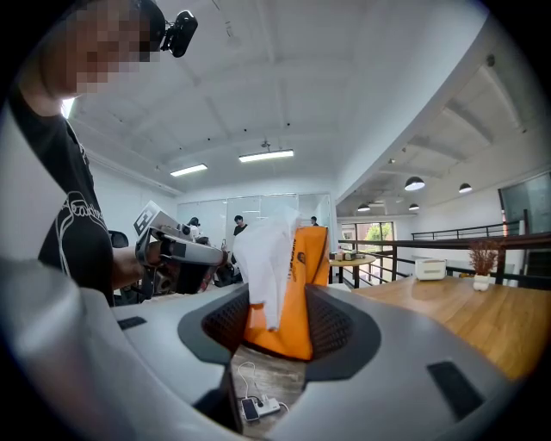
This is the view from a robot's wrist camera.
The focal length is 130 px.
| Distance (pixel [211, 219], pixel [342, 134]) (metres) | 4.73 |
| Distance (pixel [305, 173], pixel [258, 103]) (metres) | 2.41 |
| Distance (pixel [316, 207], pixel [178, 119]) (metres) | 4.57 |
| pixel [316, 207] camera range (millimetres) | 3939 |
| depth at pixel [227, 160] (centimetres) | 395 |
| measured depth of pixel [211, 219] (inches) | 167 |
